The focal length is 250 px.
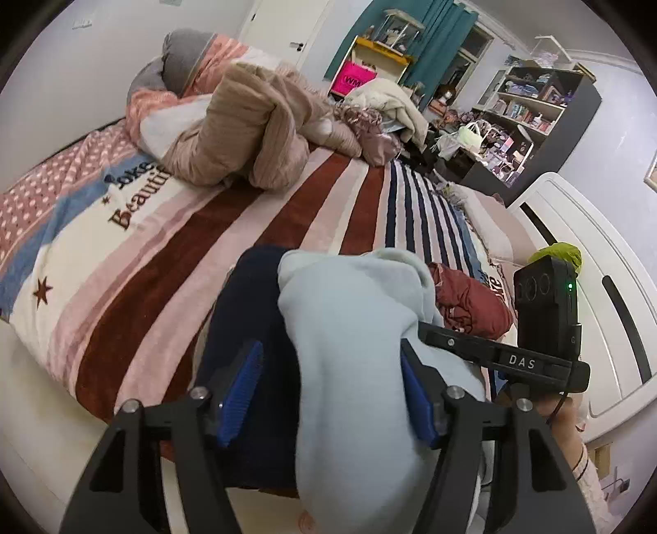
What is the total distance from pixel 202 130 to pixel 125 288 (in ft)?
0.887

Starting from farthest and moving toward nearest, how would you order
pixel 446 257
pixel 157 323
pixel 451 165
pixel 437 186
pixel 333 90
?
1. pixel 333 90
2. pixel 451 165
3. pixel 437 186
4. pixel 446 257
5. pixel 157 323

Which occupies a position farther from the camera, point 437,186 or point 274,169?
point 437,186

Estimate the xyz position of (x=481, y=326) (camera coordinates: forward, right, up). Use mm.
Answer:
(462, 331, -101)

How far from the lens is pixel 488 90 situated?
5.976 feet

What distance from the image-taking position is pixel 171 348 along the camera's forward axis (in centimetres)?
25.6

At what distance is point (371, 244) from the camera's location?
548mm

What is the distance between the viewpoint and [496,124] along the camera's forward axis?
69.43 inches

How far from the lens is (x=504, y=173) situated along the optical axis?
1.422 m

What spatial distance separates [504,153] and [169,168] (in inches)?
93.01

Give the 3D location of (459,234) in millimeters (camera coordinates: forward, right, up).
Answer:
(904, 531, 180)

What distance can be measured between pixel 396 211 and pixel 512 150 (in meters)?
1.808

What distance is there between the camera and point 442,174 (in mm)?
1590

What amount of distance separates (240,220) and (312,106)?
1.401 feet

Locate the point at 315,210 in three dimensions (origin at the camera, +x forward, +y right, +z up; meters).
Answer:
(0.538, -0.025, 0.149)

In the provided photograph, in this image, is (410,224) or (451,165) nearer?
(410,224)

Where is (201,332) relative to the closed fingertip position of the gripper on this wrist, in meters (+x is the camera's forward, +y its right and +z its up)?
(0.160, -0.162, -0.033)

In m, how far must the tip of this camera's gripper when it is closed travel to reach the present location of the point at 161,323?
0.252

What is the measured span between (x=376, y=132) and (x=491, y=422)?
3.285 ft

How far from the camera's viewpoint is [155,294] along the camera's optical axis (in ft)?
0.936

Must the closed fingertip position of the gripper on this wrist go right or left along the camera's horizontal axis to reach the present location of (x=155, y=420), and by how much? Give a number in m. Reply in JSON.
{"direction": "left", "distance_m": 0.061}

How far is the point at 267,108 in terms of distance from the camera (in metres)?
0.332

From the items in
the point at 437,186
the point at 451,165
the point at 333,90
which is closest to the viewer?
the point at 437,186

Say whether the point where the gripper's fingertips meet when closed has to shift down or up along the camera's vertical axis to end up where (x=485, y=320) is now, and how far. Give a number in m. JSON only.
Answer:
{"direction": "down", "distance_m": 0.053}

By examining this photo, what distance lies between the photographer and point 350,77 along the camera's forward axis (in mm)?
1931

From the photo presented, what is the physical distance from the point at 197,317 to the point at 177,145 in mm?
365

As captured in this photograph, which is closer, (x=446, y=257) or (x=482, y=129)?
(x=446, y=257)
